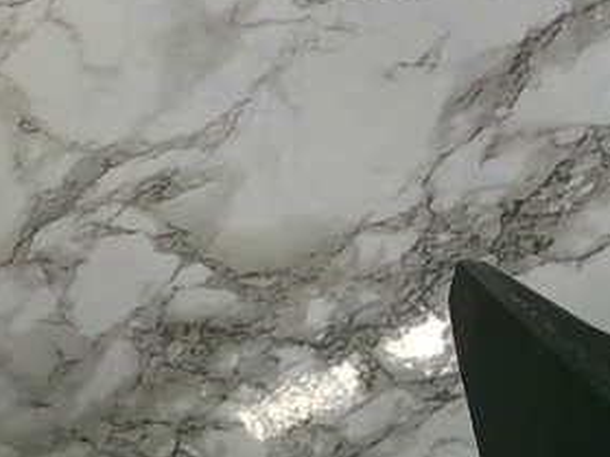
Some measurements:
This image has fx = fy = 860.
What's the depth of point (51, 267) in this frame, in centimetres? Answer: 41.2 cm
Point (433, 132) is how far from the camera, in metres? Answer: 0.383 m
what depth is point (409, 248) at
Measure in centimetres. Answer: 37.9 cm
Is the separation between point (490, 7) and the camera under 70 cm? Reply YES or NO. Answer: YES
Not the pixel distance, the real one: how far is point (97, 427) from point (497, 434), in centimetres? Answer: 30.3 cm
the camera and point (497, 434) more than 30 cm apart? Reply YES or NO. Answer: NO
